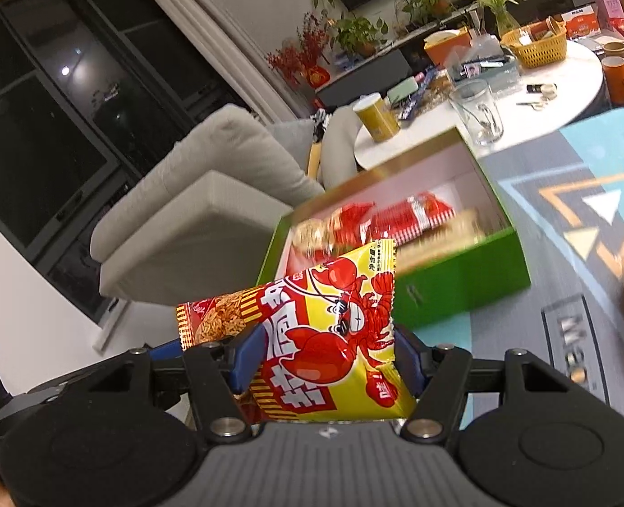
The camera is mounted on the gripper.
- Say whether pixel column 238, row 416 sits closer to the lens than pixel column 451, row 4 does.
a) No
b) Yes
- b
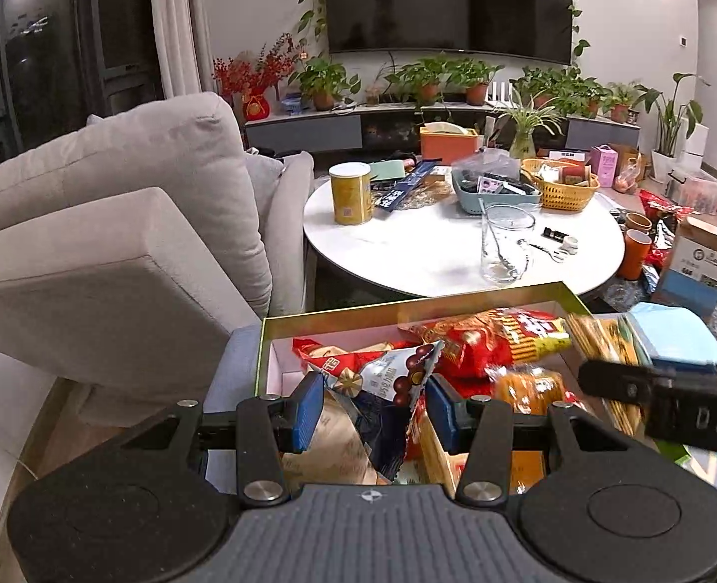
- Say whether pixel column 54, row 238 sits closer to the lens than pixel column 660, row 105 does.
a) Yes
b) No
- a
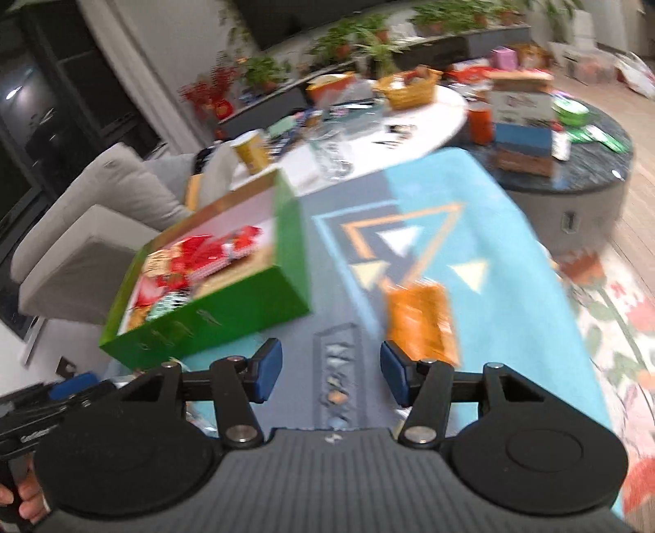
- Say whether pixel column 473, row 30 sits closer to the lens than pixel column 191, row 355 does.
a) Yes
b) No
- b
